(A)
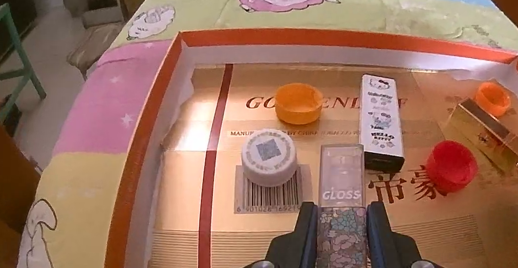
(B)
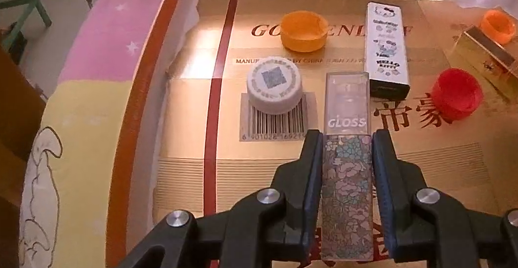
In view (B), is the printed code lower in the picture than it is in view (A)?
No
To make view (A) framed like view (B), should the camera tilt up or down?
Down
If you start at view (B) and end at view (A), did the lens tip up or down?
Up
